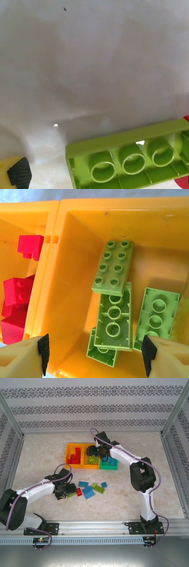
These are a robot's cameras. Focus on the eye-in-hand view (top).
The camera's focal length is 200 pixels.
With the gripper as reference, the upside-down lime green brick at (131, 160) sits to the right.
To be level with the upside-down lime green brick at (131, 160), the gripper must still advance 0.4 inches.
